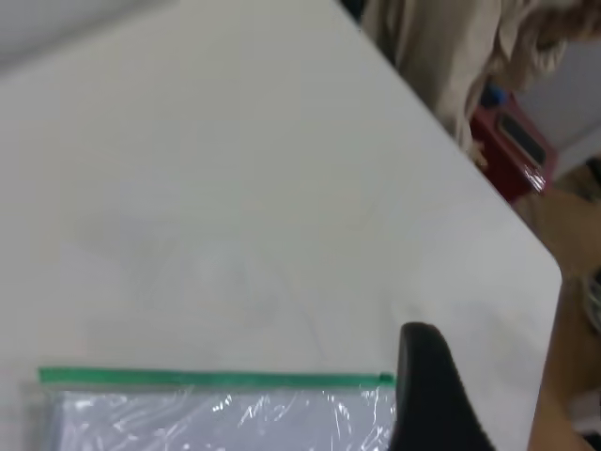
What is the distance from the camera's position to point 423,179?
73.9cm

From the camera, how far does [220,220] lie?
518 mm

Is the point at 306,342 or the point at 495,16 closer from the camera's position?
the point at 306,342

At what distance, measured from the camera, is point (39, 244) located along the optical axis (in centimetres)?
41.4

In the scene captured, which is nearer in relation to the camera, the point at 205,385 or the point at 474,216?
the point at 205,385

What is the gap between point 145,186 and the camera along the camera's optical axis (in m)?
0.49

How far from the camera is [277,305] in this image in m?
0.51

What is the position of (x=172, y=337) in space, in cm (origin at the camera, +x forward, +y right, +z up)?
(44.4, -10.4, -8.1)

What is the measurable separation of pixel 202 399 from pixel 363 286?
217mm

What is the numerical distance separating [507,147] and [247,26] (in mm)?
1317

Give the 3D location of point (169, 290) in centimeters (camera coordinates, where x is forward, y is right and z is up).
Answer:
(46.0, -11.0, -4.7)

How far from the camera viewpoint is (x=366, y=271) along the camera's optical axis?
0.60m

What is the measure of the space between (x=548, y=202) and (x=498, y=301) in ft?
5.76

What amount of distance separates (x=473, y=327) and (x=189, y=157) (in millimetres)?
372

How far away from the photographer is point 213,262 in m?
0.50

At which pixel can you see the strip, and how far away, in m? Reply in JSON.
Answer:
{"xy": [207, 377], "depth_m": 0.445}

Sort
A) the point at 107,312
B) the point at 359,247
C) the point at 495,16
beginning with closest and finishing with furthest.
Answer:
the point at 107,312 → the point at 359,247 → the point at 495,16

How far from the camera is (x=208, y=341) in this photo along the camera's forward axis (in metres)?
0.46
